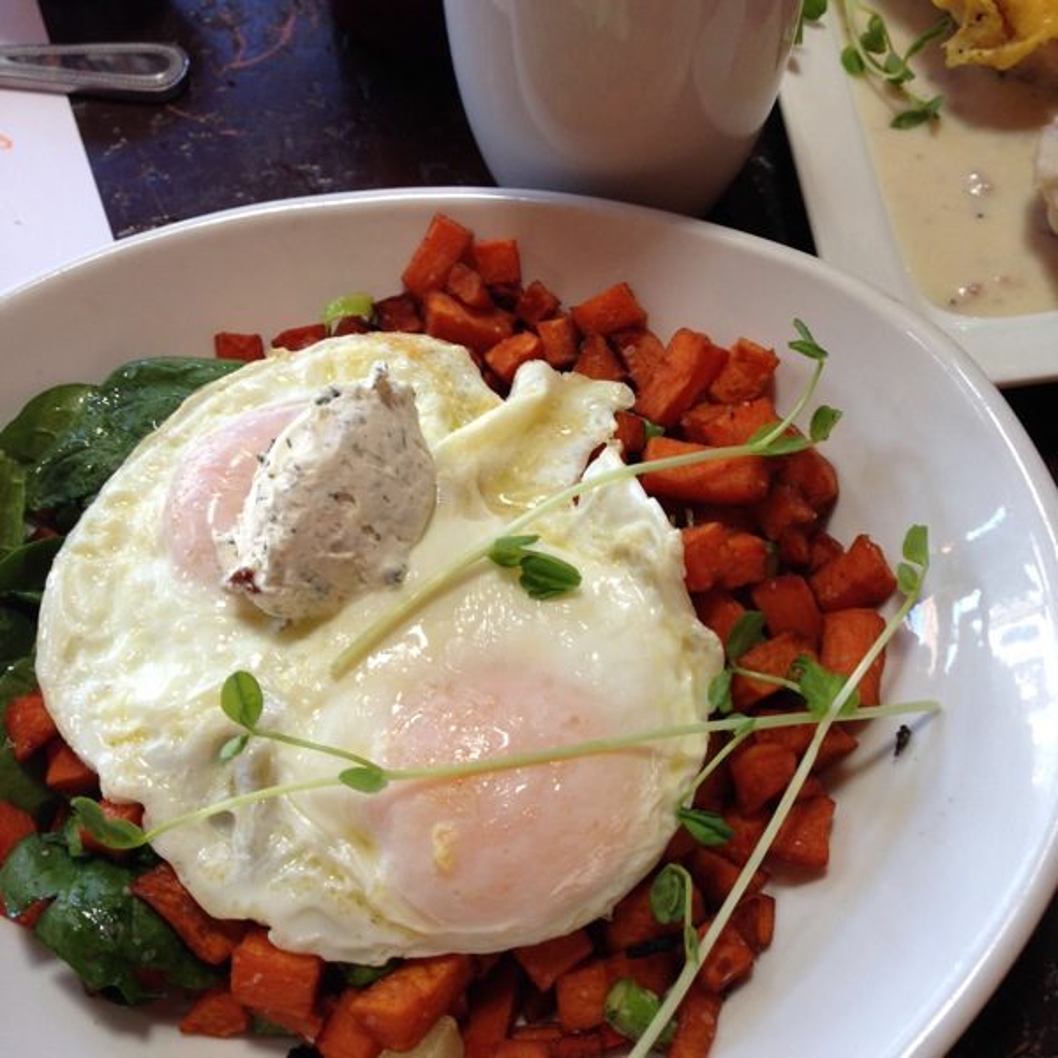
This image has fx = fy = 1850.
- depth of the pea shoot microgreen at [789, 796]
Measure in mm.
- 313 mm.
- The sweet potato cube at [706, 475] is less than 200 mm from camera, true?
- No.
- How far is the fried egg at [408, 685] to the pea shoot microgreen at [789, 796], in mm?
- 67 mm.
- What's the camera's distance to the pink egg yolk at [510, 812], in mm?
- 306 mm.
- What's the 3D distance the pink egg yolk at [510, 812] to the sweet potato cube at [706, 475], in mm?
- 76 mm.
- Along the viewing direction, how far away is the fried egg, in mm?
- 311 mm.
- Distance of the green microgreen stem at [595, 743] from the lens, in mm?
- 305 mm.
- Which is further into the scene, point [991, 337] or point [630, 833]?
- Point [991, 337].
